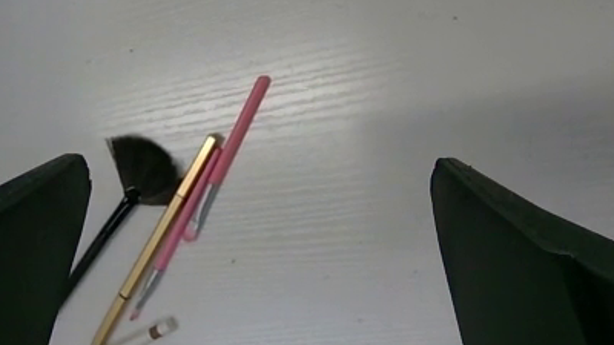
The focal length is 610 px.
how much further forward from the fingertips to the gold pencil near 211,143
114 millimeters

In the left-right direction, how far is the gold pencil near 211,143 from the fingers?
34 millimeters left

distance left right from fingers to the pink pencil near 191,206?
46 millimeters left

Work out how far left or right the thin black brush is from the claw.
71 millimeters left

